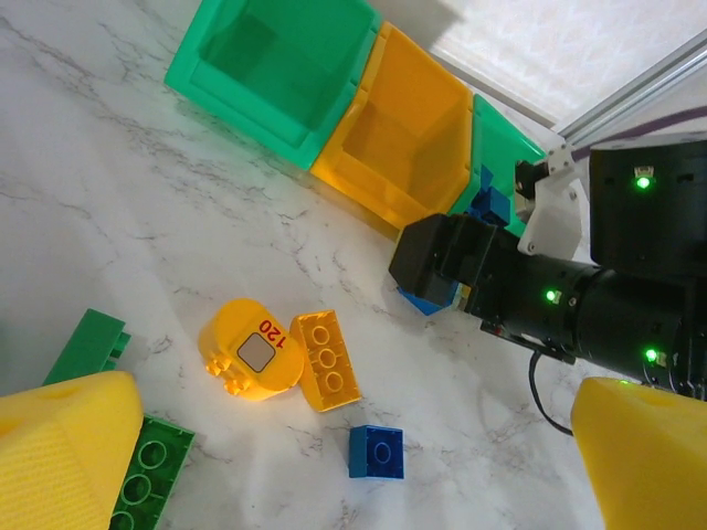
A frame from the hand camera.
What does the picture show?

Green, blue and orange toy bricks lie on a white marbled surface with green and orange bins, a black robot arm and two yellow gripper fingers in view.

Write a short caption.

A black robot arm reaches over toy bricks scattered near colourful bins on a marbled surface.

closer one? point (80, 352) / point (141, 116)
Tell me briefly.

Point (80, 352), I think.

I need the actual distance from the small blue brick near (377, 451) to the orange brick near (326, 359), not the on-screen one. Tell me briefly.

Roughly 2.7 inches.

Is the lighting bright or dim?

Bright

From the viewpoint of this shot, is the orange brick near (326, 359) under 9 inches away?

No.

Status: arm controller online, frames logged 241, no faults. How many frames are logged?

241 frames

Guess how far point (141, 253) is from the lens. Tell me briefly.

Looks like 10.7 inches.

